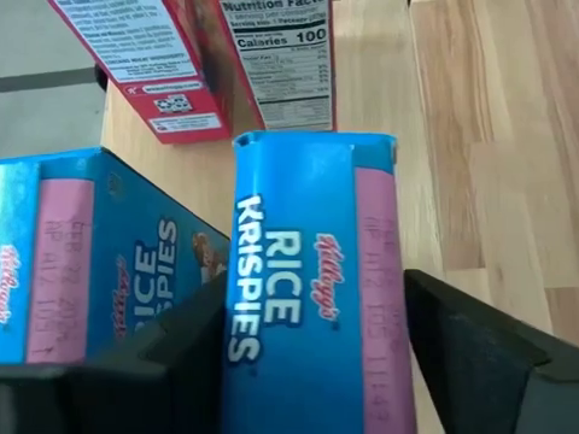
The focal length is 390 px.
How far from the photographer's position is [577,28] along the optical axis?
386 mm

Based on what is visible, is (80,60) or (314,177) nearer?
(314,177)

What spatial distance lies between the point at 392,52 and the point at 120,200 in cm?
19.6

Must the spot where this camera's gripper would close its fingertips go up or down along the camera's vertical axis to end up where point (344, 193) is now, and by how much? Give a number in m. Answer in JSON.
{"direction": "up", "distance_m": 0.025}

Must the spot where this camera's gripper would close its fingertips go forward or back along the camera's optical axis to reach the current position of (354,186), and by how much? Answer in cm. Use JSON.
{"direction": "back", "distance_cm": 2.4}

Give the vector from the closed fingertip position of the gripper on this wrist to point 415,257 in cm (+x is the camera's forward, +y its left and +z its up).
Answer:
(9.1, -5.4, -0.1)

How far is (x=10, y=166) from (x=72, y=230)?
23 mm

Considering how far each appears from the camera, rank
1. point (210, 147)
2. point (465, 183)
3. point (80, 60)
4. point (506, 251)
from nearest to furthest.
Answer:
1. point (210, 147)
2. point (506, 251)
3. point (465, 183)
4. point (80, 60)

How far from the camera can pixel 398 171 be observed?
21.5 centimetres

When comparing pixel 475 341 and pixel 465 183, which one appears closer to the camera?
pixel 475 341

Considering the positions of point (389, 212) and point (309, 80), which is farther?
point (309, 80)

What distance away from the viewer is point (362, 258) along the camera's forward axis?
8.1 centimetres

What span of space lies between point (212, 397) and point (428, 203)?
164 millimetres

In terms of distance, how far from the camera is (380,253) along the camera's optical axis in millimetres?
82

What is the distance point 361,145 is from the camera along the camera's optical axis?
8.9 centimetres

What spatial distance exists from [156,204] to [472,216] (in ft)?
0.998

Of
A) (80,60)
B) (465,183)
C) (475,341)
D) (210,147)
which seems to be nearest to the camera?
(475,341)

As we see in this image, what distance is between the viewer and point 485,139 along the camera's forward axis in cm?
36.7

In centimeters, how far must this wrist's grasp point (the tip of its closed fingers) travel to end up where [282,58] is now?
9.7

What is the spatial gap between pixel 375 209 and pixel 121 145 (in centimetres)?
20.2

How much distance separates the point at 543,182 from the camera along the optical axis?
0.348 m

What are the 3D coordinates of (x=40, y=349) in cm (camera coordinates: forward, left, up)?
(8.1, 5.2, -2.8)

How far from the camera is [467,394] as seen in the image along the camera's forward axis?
0.244ft

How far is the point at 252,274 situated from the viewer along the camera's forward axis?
7.9 cm

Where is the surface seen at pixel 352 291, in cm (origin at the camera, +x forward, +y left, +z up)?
(7.8, -1.3, -1.5)

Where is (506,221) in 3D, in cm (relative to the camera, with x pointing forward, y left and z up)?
(34.3, -19.2, -0.4)
